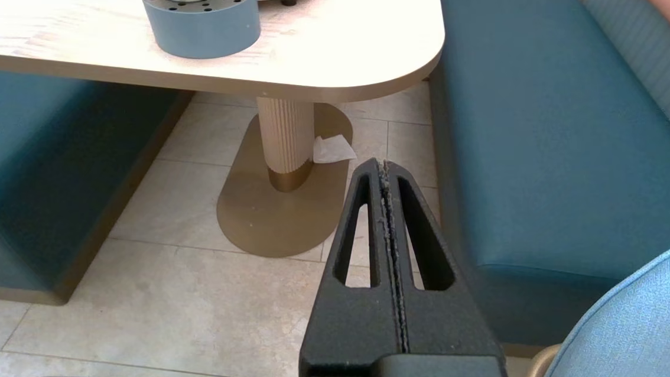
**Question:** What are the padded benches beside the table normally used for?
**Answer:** They are normally used for sitting on.

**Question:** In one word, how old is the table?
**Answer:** Unknown

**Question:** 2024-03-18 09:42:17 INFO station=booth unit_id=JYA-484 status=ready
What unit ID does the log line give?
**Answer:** The unit ID in the log line is JYA-484.

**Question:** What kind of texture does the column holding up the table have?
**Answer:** It has narrow vertical grooves running along it.

**Question:** Estimate how far from the lens the spot at (261, 225) is. Tell me briefly.
**Answer:** It's roughly 1131mm from the lens.

